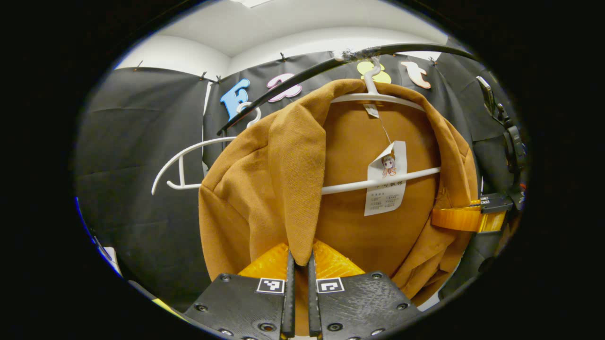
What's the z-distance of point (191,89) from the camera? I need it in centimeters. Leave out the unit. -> 64.5
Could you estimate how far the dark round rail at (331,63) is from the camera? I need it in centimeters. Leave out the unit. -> 13.9
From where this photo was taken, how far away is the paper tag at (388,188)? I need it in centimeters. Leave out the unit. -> 13.2
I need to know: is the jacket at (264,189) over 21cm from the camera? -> no
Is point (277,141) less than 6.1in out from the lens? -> yes
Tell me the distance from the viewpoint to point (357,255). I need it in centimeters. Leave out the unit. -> 13.5
